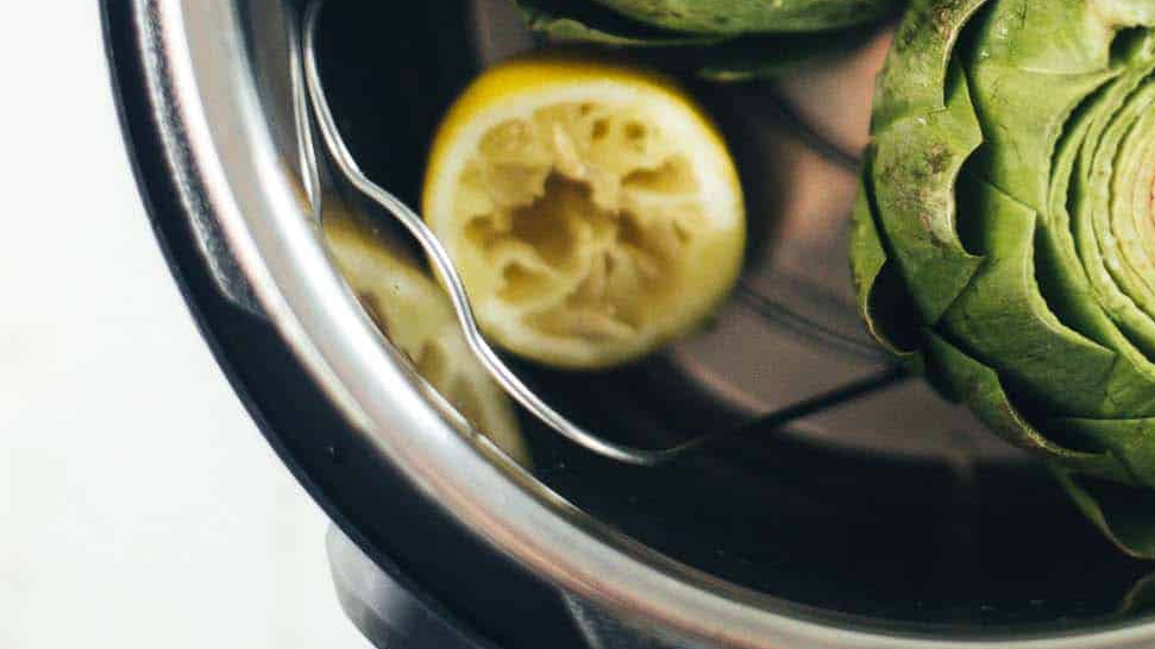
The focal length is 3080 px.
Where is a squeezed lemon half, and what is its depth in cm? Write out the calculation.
Position in the image: (585, 208)
Edges: (459, 98), (707, 317)
Apparent size = √((707 - 459)² + (317 - 98)²) = 331 px
True size ≈ 4.8 cm
Depth = focal length × true size / apparent size = 3080 × 4.8 / 331 = 44.7 cm
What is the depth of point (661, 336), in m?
0.458
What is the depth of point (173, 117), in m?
0.384
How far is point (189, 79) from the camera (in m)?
0.379
